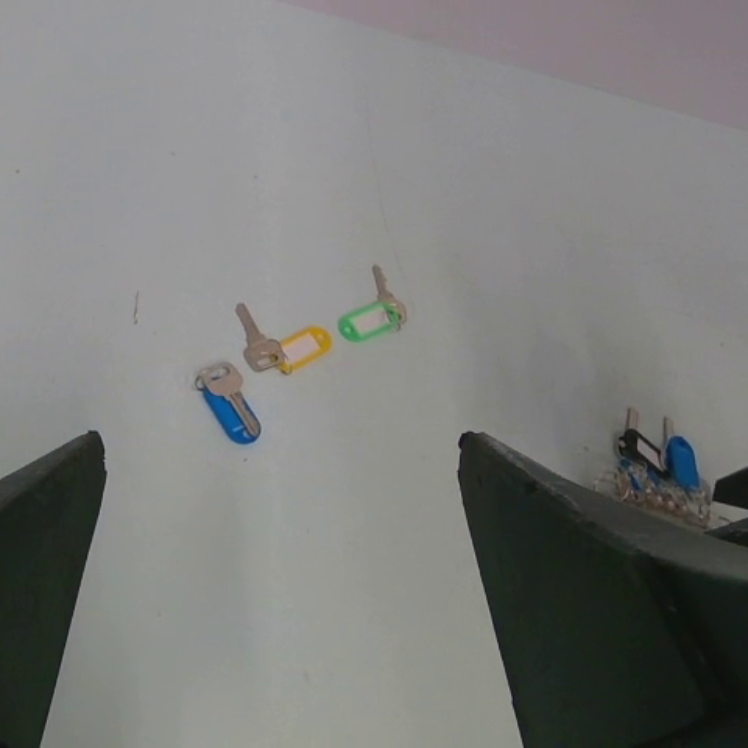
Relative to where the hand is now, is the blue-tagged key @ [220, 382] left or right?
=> left
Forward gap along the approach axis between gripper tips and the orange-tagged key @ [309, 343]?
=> 8 inches
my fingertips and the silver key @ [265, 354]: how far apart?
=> 10 inches
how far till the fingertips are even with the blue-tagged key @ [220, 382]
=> 6 inches
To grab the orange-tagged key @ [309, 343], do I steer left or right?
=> right
